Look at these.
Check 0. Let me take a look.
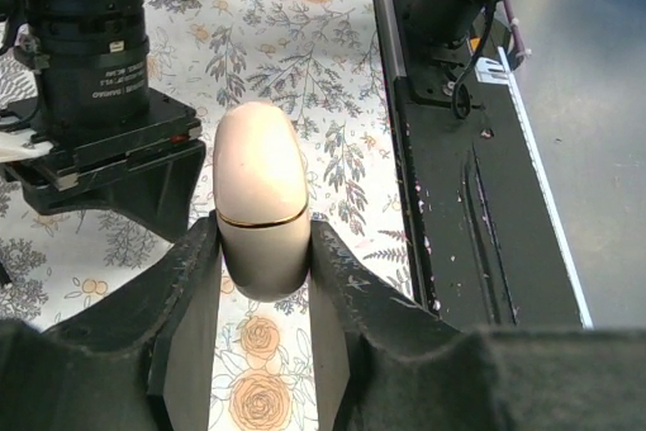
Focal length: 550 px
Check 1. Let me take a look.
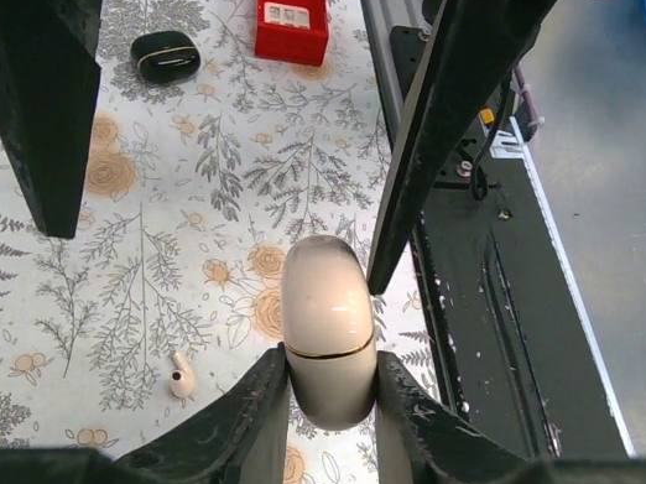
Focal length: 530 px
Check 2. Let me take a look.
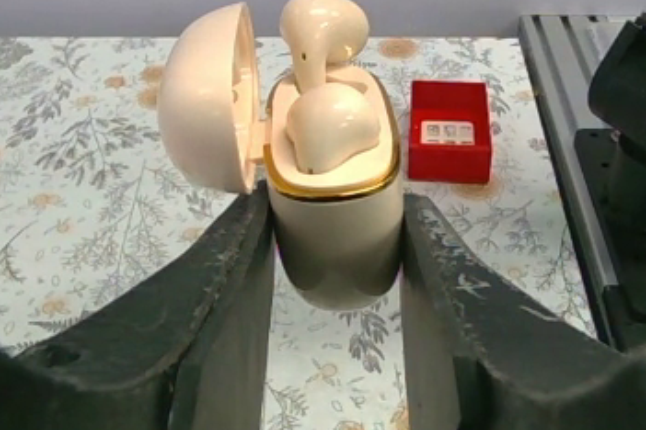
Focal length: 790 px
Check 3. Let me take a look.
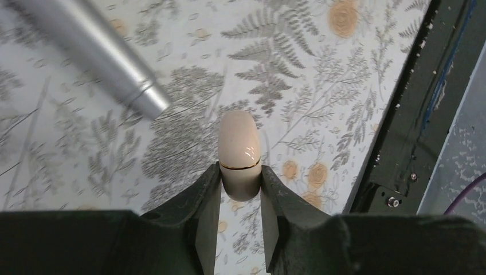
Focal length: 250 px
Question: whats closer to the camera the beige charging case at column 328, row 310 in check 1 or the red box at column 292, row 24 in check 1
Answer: The beige charging case, by the look of it.

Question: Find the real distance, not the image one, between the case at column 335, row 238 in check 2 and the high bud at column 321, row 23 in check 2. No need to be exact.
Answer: Approximately 0.04 m.

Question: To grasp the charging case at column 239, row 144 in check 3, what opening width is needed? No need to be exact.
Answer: About 0.02 m, judging by the image.

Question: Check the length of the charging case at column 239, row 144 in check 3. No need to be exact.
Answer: I'd say 0.05 m.

